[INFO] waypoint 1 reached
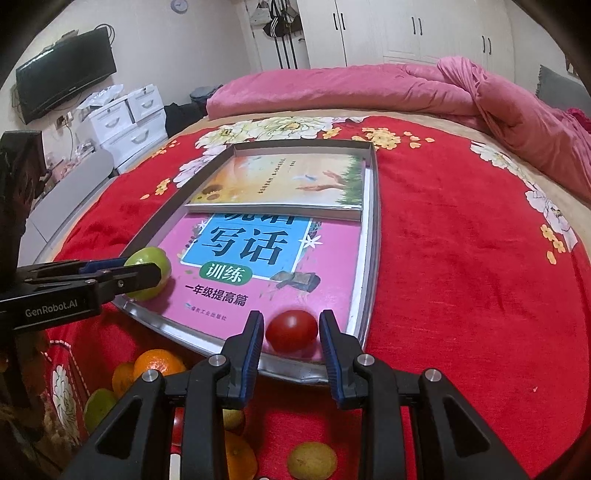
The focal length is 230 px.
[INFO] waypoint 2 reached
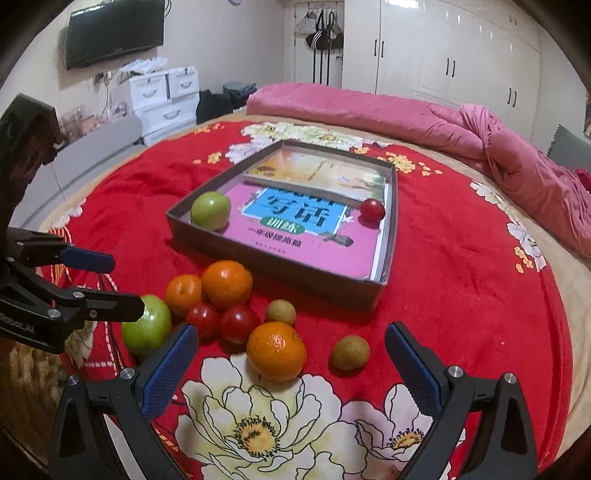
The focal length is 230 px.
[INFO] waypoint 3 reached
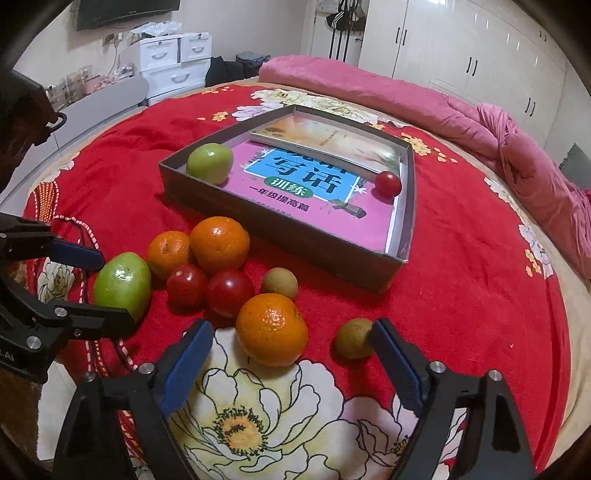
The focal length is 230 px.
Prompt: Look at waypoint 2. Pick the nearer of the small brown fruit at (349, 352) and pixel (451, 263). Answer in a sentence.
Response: The small brown fruit at (349, 352) is nearer the lens.

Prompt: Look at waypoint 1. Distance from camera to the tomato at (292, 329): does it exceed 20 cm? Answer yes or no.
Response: No

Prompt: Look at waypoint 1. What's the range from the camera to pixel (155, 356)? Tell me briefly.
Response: Looks like 11.7 cm.

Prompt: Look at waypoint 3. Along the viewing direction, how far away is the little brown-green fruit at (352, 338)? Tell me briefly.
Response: About 11.8 cm from the camera.

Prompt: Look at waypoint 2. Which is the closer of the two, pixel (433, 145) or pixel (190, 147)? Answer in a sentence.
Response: Pixel (190, 147) is closest.

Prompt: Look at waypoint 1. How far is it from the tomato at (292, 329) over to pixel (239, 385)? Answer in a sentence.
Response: It comes to 4.6 cm.

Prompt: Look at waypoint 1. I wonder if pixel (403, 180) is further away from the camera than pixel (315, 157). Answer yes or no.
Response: No

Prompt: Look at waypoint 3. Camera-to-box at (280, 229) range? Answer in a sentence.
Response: It's 15.4 cm away.

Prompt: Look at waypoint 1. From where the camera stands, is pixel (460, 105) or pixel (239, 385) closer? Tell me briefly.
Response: pixel (239, 385)

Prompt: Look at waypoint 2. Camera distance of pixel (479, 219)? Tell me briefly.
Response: About 27.2 cm.

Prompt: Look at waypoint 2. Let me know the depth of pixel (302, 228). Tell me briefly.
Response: About 24.8 cm.

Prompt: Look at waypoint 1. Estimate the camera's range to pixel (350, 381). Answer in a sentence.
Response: The camera is 6.8 cm from pixel (350, 381).

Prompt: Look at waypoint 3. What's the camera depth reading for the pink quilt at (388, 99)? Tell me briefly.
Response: About 53.3 cm.

